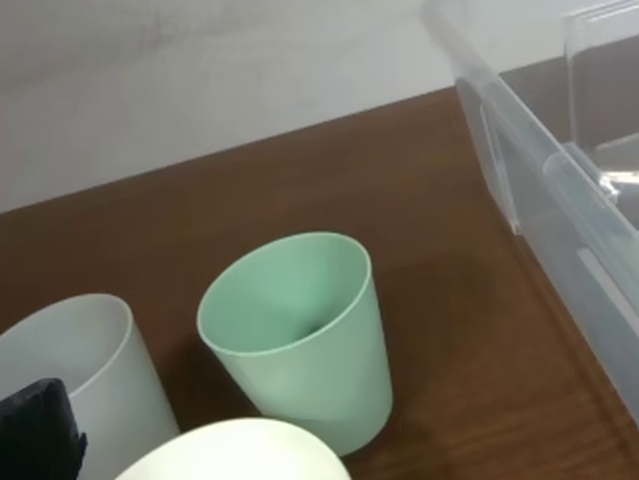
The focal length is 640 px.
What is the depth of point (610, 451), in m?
0.265
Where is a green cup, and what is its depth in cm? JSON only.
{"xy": [289, 308], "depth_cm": 31.6}
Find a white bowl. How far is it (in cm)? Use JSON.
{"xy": [244, 479], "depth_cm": 26.7}
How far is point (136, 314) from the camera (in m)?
0.437
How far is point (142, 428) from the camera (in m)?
0.285
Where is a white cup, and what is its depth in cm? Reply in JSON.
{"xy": [75, 341], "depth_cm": 31.5}
